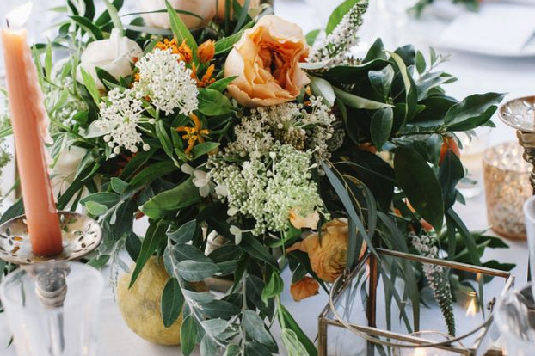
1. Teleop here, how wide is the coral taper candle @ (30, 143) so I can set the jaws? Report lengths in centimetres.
1.8
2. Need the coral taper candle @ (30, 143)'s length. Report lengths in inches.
5.3
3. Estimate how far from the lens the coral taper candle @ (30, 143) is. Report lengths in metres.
0.832
